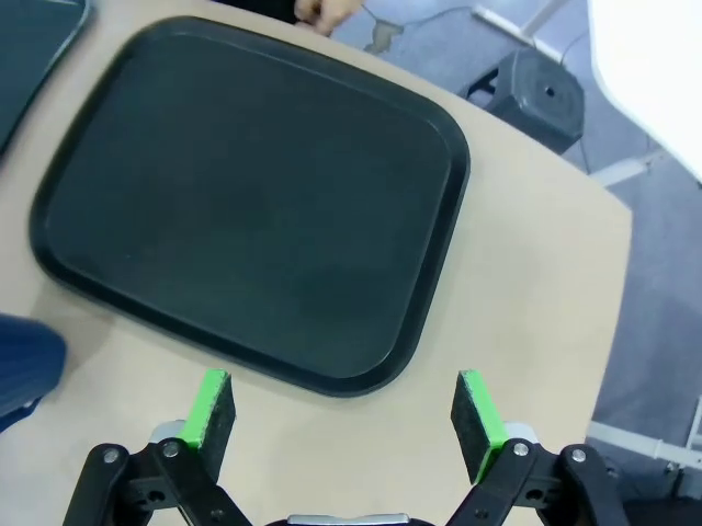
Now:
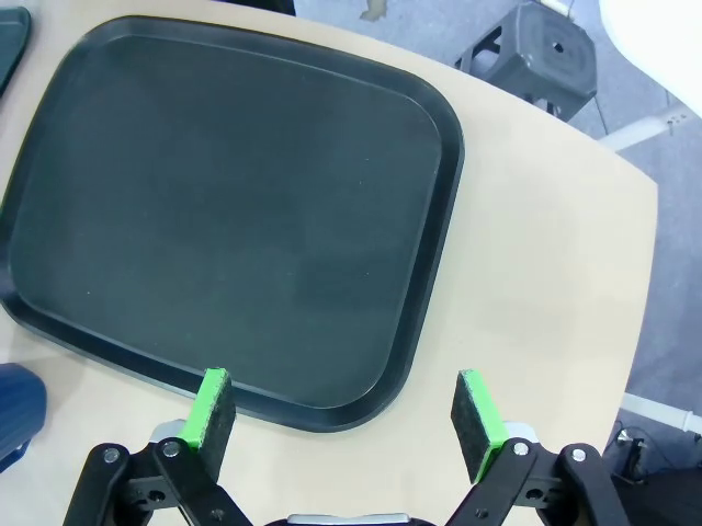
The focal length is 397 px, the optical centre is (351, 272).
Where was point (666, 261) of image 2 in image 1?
[639, 300]
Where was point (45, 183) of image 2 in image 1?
[93, 153]
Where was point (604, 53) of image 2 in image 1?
[592, 100]
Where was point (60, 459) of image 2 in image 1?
[69, 419]
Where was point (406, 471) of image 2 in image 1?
[404, 445]
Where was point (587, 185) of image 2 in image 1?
[568, 206]
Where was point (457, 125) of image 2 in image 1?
[466, 149]
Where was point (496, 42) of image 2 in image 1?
[491, 83]
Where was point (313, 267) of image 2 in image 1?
[337, 252]
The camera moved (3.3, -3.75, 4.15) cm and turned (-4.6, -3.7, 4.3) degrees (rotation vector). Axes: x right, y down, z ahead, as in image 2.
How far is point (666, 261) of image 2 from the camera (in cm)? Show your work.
In image 1: (639, 300)
Lens distortion: too large to triangulate
Estimated depth: about 123.7 cm
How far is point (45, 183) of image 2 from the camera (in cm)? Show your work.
In image 1: (93, 153)
Lens distortion: too large to triangulate
Estimated depth: about 24.4 cm
